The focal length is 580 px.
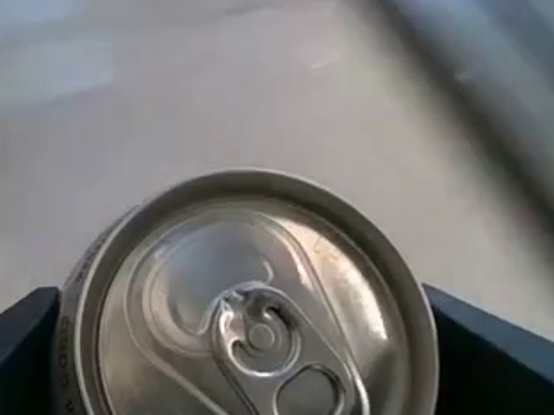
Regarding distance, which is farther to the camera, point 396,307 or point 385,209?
point 385,209

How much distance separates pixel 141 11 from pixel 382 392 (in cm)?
35.7

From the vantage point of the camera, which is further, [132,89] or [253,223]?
[132,89]

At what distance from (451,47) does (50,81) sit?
0.29 m

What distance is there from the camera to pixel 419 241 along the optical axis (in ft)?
1.16

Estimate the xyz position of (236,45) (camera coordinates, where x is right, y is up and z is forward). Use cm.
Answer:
(-2.9, 11.0, 39.5)

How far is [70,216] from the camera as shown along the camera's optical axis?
30.0 cm

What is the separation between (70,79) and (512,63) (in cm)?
31.7

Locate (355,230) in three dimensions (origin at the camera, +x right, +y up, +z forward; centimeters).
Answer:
(1.2, -0.4, 9.7)

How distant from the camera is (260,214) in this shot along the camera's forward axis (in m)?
0.10

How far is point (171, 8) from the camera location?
15.61 inches

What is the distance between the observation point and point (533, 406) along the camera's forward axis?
2.98 inches

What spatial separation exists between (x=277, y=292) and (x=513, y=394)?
0.108 ft

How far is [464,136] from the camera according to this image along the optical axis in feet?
1.33

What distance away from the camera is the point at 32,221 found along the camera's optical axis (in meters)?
0.29

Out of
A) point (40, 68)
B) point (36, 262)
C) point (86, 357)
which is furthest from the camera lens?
point (40, 68)

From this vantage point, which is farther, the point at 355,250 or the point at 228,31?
the point at 228,31

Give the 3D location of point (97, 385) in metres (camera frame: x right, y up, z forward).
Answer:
(-0.025, -0.025, 0.078)

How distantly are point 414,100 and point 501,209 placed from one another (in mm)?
90

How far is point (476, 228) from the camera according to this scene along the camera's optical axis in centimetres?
36.9

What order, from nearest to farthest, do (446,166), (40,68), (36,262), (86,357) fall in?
1. (86,357)
2. (36,262)
3. (40,68)
4. (446,166)

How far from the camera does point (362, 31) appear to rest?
433 mm

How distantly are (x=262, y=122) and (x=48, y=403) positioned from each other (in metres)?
0.29
